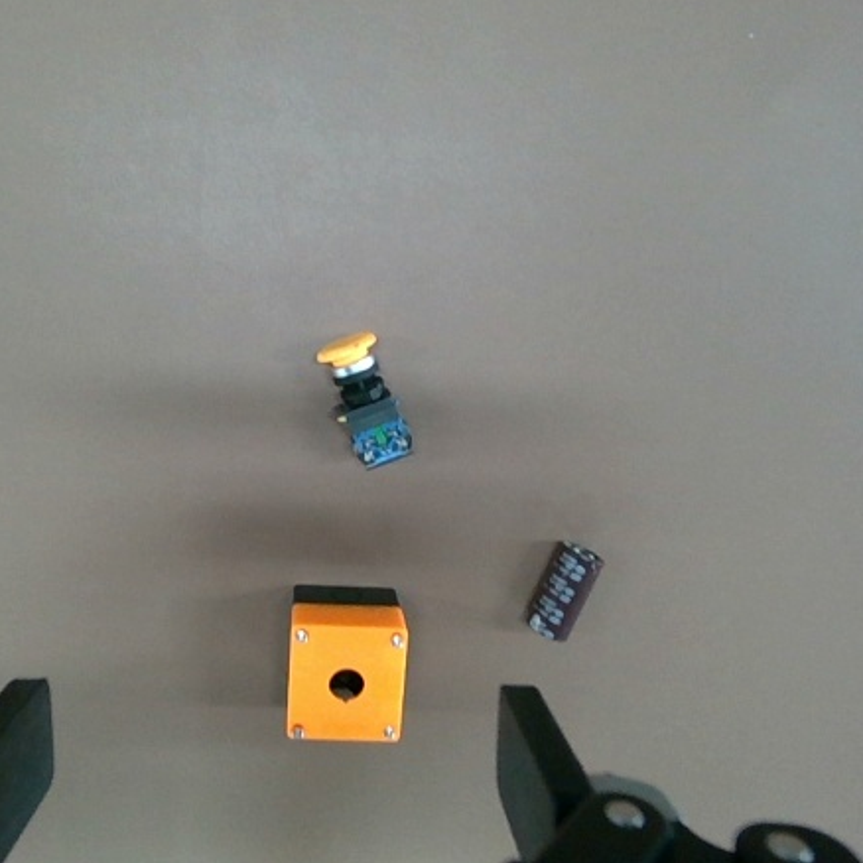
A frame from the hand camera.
<question>Must the jaws be moved left so they line up with the orange-yellow cap at (347, 349)? True or false?</question>
<answer>false</answer>
<question>how much further does the gripper need to advance to be level with the orange-yellow cap at (347, 349)</question>
<answer>roughly 0.308 m</answer>
